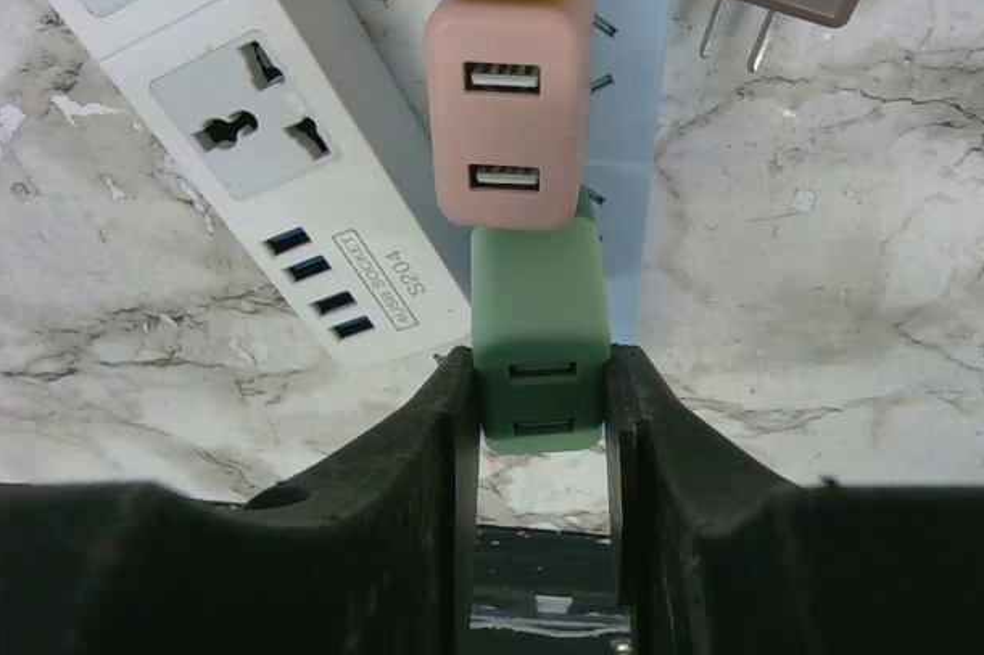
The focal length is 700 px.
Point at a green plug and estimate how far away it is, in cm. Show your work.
Pixel: (540, 316)
Endpoints: (473, 330), (607, 319)
Size in pixels = sqrt((607 - 473)^2 + (330 - 319)^2) = 134 px
Real size ≈ 2.5 cm
Depth = focal length * real size / size in pixels = 700 * 2.5 / 134 = 13.1 cm
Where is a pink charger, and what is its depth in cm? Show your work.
Pixel: (508, 42)
Endpoints: (430, 103), (588, 103)
Size in pixels = 588 - 430 = 158 px
Real size ≈ 2.6 cm
Depth = focal length * real size / size in pixels = 700 * 2.6 / 158 = 11.5 cm
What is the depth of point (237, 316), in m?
0.24
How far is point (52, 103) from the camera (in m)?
0.20
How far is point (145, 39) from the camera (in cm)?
15.5
